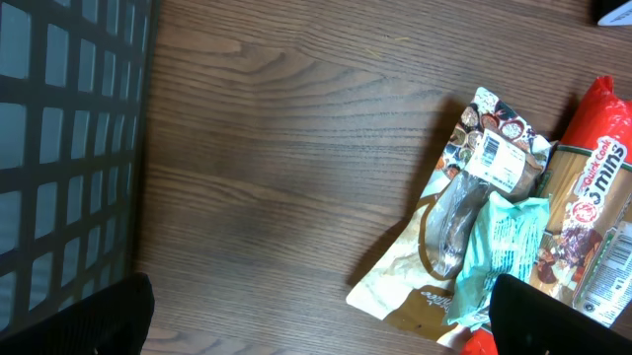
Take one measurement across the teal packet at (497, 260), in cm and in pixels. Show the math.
Actual size ≈ 5.6 cm
Edges: (466, 251), (530, 271)
Apparent size = √((530 − 466)² + (271 − 251)²) = 67 px
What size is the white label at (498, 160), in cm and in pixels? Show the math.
Actual size ≈ 3.7 cm
Edges: (487, 181), (508, 143)
Apparent size = √((508 − 487)² + (181 − 143)²) = 43 px
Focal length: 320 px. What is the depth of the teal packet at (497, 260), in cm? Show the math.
Distance = focal length × actual size / apparent size = 320 × 5.6 / 67 = 26.7 cm
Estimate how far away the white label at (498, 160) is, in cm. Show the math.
Distance = focal length × actual size / apparent size = 320 × 3.7 / 43 = 27.5 cm
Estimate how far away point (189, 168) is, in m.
0.298
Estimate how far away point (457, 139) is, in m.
0.265
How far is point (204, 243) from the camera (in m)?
0.308
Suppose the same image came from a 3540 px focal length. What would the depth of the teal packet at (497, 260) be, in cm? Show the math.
Distance = focal length × actual size / apparent size = 3540 × 5.6 / 67 = 295.9 cm
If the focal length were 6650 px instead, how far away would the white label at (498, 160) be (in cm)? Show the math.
Distance = focal length × actual size / apparent size = 6650 × 3.7 / 43 = 572.2 cm
